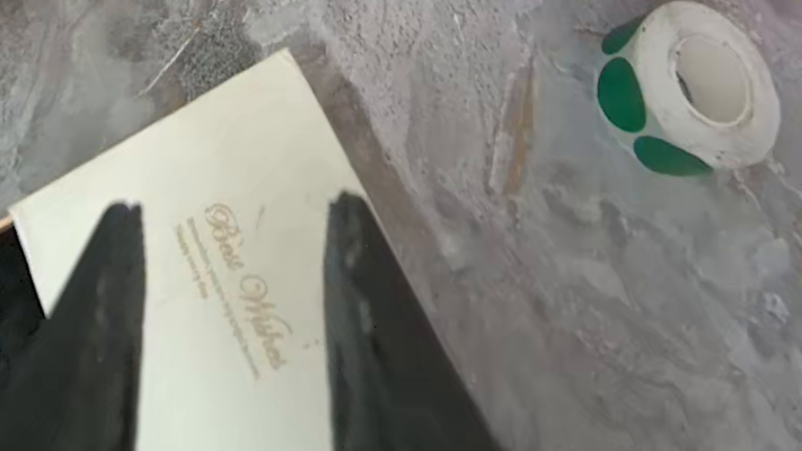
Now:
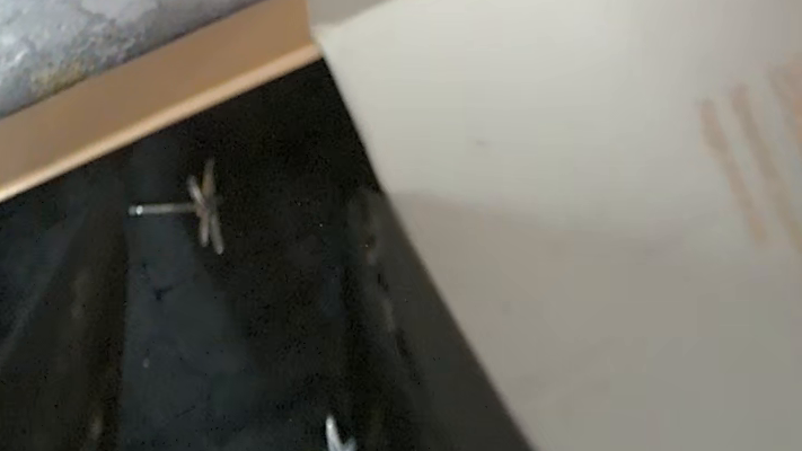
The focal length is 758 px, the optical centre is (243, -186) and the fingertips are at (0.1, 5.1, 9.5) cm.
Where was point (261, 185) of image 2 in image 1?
out of view
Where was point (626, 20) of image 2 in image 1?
[143, 189]
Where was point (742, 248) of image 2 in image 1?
[197, 299]
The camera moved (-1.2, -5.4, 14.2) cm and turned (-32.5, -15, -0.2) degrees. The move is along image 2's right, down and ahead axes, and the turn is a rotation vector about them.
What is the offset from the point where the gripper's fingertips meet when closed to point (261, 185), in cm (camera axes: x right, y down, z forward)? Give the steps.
Match in image 1: out of view, so can't triangulate
Depth by eye ≈ 10.9 cm
Right of the camera ≈ 0.3 cm
Down from the camera ≈ 5.0 cm
From the fingertips = (right, down, depth) - fingertips = (0.3, 5.0, 10.9) - (0.1, 5.1, 9.5) = (0.2, -0.1, 1.4) cm
Is that point where the fingertips would close? maybe
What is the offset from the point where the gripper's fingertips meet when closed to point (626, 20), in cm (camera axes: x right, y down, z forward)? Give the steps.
Match in image 1: (143, 189)
Lens distortion: small, but non-square pixels can throw off triangulation
Depth by eye ≈ 8.7 cm
Right of the camera ≈ 4.4 cm
Down from the camera ≈ 2.2 cm
From the fingertips = (right, down, depth) - fingertips = (4.4, 2.2, 8.7) - (0.1, 5.1, 9.5) = (4.3, -2.9, -0.8) cm
Is that point where the fingertips would close? no
